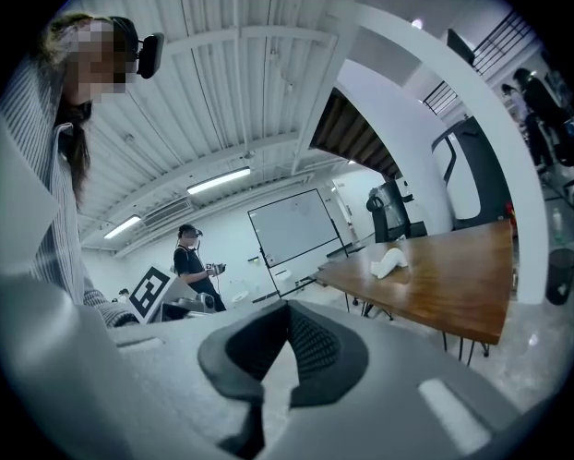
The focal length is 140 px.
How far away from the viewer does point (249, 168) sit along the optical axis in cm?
232.5

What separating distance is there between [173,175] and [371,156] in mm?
3944

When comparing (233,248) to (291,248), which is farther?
(233,248)

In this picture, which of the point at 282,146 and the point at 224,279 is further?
the point at 224,279

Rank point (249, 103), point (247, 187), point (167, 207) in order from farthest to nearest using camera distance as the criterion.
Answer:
1. point (247, 187)
2. point (167, 207)
3. point (249, 103)

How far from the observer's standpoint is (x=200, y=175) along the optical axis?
2.383 m

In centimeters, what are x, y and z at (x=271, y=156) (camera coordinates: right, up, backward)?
(-32.7, 156.8, -276.4)

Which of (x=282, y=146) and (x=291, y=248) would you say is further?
(x=282, y=146)

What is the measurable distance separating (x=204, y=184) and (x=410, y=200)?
3335 millimetres

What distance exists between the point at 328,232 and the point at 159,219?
357.4 cm

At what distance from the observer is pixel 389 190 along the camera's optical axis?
84.51 inches

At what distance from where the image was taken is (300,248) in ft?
6.633

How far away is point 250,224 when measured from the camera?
346.9 centimetres

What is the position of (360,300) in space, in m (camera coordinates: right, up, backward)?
(0.937, -0.906, -1.549)

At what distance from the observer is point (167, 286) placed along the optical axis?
0.114 meters

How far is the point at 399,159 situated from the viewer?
3.547ft

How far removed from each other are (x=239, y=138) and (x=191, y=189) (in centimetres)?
119.9

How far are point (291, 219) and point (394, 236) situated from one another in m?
1.921

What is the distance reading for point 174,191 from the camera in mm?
2368

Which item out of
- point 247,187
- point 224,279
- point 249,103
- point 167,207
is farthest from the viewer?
point 247,187

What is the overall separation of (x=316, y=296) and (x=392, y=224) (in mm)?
1925

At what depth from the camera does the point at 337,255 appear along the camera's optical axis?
352.9 cm

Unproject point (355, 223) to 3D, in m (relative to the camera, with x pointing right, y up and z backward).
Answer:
(1.970, 0.172, -3.747)
